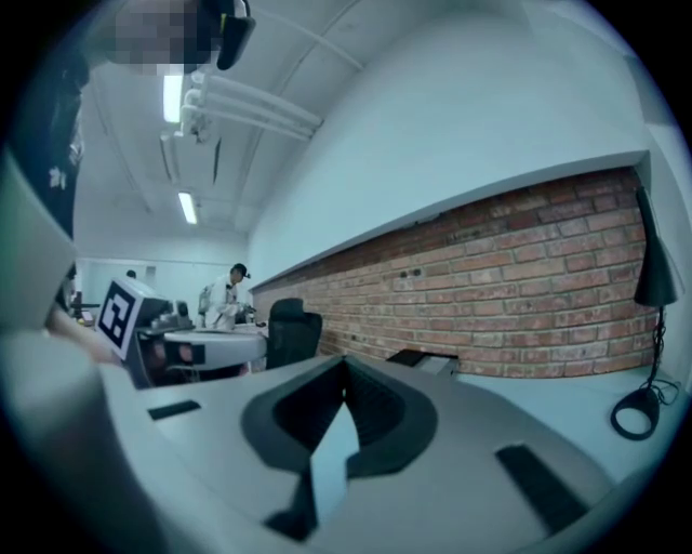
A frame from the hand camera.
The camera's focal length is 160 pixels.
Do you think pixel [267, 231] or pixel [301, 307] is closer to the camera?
Pixel [301, 307].
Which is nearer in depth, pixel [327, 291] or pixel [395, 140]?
Pixel [395, 140].
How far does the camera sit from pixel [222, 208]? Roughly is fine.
2864 mm.
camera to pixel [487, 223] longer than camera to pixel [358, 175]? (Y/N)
N.
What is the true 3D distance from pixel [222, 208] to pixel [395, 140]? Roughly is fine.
3793 mm.
